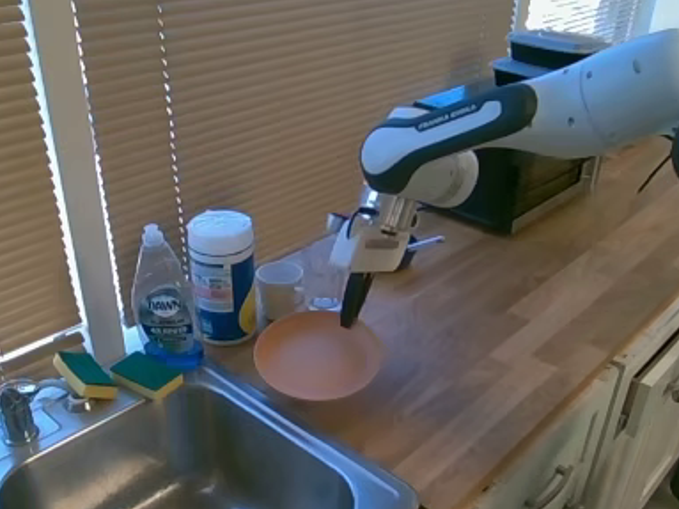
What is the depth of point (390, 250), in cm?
113.7
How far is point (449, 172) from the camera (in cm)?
95.7
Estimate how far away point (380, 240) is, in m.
1.093
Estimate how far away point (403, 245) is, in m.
1.168
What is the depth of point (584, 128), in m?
0.791
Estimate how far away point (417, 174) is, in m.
0.925
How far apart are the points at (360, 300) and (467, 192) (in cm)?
24.2
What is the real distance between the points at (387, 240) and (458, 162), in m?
0.193
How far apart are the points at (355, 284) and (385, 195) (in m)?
0.146
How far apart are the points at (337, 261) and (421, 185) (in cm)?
16.5
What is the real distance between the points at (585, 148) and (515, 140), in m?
0.078
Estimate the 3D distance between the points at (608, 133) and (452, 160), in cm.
21.6
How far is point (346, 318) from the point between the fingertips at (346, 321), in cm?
1.2
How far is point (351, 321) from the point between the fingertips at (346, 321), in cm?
1.3
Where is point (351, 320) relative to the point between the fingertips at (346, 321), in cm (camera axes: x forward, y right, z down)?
-1.3, 0.7, -0.3
